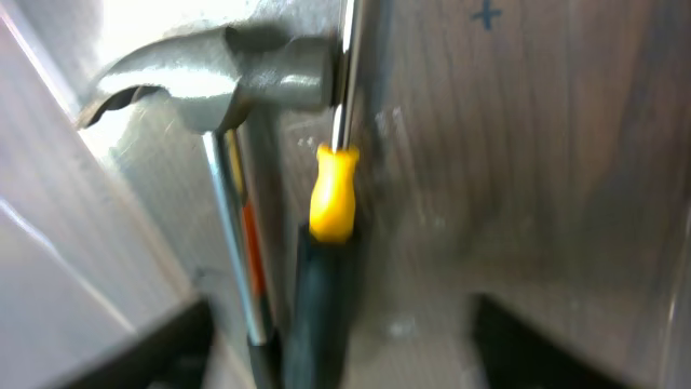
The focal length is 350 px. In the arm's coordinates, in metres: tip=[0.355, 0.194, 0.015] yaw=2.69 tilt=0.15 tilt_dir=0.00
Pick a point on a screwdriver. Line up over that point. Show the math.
Screwdriver: at (327, 237)
Going straight down, the gripper lands at: (345, 300)
Gap right in the image: about -0.006 m
Gap up in the image: about 0.021 m
Image right, in the arm's axes = (cos(yaw), sin(yaw)) = (cos(2.69), sin(2.69)) = (-0.900, 0.436)
Image up, in the arm's axes = (-sin(yaw), cos(yaw)) = (-0.436, -0.900)
Move = gap right * image right + gap up * image up = -0.006 * (-0.900, 0.436) + 0.021 * (-0.436, -0.900) = (-0.004, -0.022) m
New position = tip + move = (0.355, 0.194) + (-0.004, -0.022) = (0.351, 0.172) m
Distance to move = sqrt((-0.004)^2 + (-0.022)^2) = 0.022 m
Already lined up (within 0.02 m)? 0.022 >= 0.02, so no
